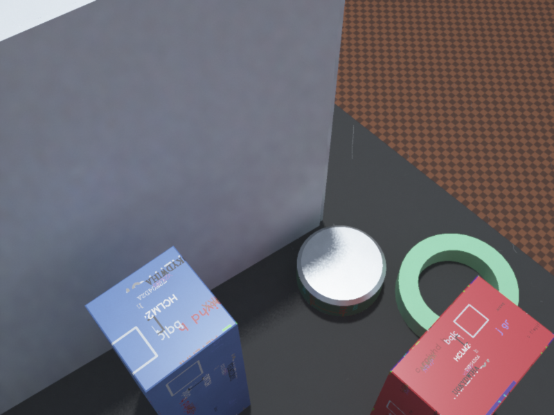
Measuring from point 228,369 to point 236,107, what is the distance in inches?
7.38

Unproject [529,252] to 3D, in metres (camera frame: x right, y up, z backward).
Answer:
(0.529, -0.095, -1.389)

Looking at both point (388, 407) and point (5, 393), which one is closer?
point (388, 407)

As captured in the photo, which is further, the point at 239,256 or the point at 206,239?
the point at 239,256

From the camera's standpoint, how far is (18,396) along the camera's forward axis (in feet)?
1.924

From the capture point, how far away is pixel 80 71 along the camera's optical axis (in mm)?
350

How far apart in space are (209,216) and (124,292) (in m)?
0.128

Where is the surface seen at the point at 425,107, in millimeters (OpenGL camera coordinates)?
(357, 240, -1591)

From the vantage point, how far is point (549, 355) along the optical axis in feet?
2.021

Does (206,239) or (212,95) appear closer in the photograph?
(212,95)

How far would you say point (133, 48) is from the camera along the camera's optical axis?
0.360m

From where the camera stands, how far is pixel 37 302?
0.492 metres

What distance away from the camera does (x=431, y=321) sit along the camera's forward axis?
1.996 ft

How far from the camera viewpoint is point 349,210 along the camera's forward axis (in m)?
0.698

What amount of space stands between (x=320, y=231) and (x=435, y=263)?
123 mm

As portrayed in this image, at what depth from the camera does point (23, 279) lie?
0.460 meters

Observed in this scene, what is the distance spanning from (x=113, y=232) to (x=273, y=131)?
0.460ft
